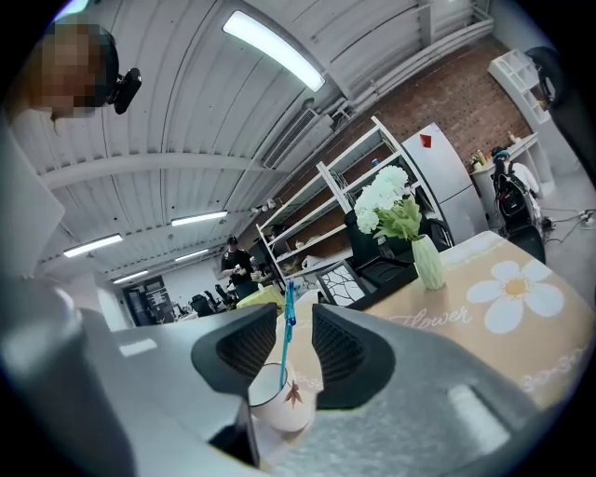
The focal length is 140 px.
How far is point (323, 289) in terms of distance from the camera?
0.408 meters

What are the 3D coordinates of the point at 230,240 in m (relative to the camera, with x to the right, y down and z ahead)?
(-1.061, 0.082, 2.156)

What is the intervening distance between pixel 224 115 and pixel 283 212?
1.922 meters

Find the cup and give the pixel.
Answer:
(277, 410)

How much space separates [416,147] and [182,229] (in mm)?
4858

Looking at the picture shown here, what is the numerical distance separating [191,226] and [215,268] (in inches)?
76.94

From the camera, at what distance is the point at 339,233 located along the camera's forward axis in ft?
8.326

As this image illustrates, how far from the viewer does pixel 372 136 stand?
4.850 feet

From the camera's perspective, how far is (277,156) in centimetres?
228.2

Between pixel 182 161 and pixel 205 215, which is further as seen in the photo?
pixel 205 215

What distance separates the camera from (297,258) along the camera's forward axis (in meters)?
2.861

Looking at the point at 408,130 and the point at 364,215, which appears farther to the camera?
the point at 408,130

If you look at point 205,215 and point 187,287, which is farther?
point 187,287

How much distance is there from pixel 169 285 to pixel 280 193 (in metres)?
4.610

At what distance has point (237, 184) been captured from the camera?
110.22 inches

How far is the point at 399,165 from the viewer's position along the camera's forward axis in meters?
1.708

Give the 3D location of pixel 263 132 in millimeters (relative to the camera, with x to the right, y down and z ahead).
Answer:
(-525, -1640, 1920)

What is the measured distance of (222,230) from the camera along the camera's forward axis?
4.555 meters
